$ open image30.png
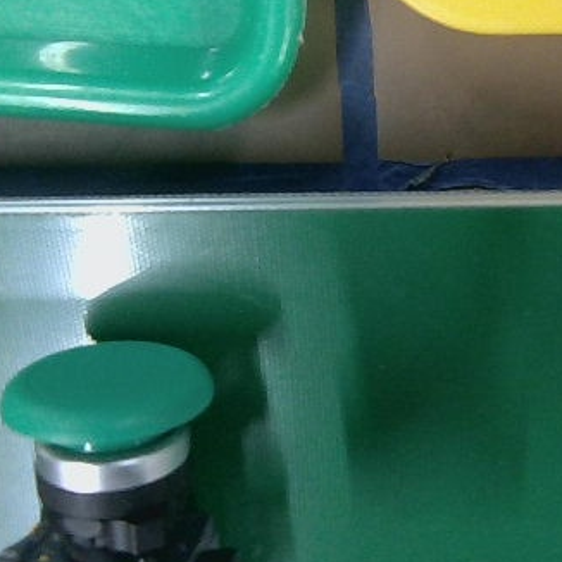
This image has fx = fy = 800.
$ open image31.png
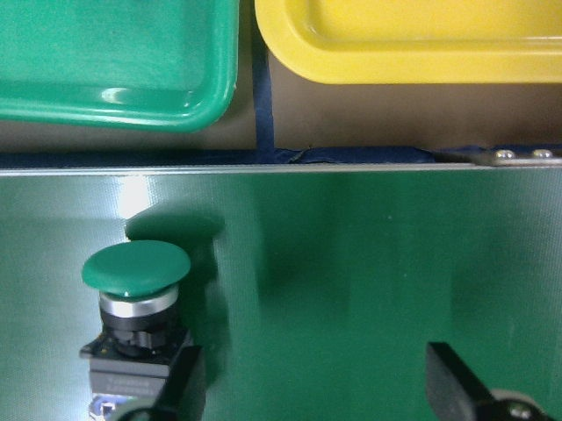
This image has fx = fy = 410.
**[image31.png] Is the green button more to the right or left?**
left

